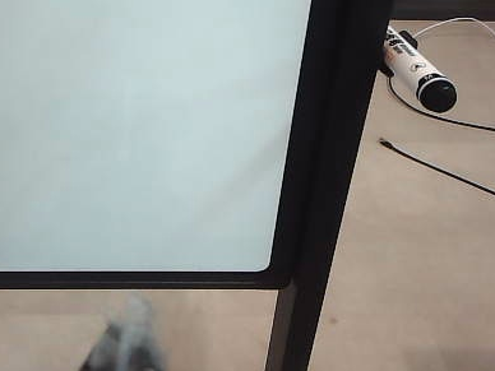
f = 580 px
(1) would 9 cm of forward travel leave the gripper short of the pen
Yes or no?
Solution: yes
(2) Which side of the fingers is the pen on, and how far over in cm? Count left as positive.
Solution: -11.4
